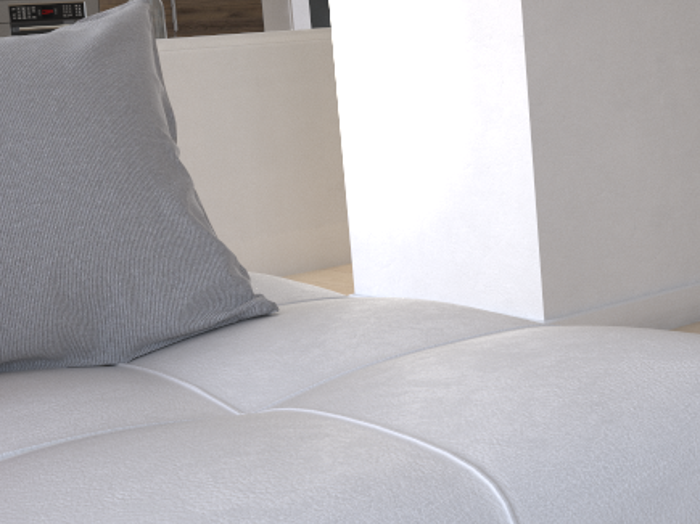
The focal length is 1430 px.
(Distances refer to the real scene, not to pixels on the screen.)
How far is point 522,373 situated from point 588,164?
6.75ft

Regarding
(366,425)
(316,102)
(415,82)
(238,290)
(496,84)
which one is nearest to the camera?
(366,425)

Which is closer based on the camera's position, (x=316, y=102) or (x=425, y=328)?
(x=425, y=328)

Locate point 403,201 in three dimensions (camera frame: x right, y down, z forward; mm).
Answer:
(138, -157, 3689)

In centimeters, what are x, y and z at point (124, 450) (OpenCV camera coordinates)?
(-19, 16, 124)

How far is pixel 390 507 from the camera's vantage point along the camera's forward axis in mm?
1118

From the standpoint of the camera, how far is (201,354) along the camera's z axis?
5.43 ft

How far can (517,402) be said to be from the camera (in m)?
1.31

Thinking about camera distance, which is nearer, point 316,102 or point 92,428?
point 92,428

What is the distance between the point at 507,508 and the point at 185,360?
59 centimetres

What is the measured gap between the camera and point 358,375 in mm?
1497

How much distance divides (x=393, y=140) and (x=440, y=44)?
12.7 inches

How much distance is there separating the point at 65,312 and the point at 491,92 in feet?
6.20

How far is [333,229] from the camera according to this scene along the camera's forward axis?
16.8ft

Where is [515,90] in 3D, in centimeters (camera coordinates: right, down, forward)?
(38, -40, 328)

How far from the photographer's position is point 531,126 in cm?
326

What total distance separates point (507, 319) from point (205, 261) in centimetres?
38

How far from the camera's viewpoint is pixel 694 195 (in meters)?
3.61

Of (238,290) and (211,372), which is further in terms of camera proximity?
(238,290)

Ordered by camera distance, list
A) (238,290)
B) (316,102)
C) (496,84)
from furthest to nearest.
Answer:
1. (316,102)
2. (496,84)
3. (238,290)

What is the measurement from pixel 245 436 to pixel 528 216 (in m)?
2.13

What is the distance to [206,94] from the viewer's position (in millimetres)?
4772

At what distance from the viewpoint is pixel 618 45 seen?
134 inches
